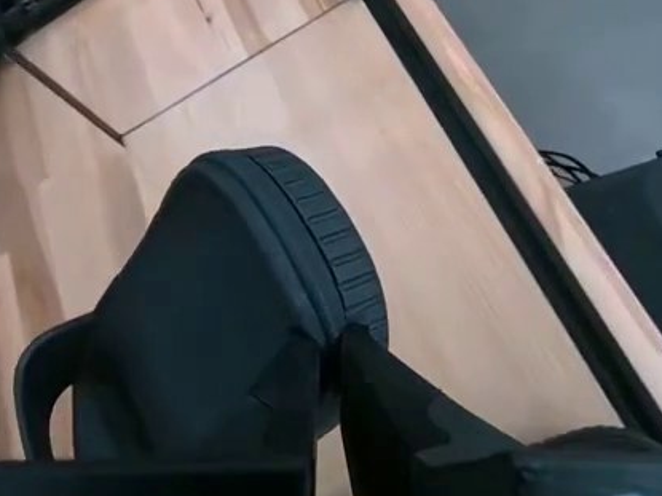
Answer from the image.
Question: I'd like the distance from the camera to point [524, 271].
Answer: Approx. 27.7 centimeters.

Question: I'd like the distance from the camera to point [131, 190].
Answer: Approx. 41.9 centimeters.

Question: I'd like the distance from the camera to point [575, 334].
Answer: Approx. 26.8 centimeters.

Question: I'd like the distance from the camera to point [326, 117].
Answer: Approx. 33.6 centimeters.

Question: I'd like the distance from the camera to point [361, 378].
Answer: Approx. 8.0 centimeters.

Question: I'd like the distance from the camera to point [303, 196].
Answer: Approx. 12.5 centimeters.

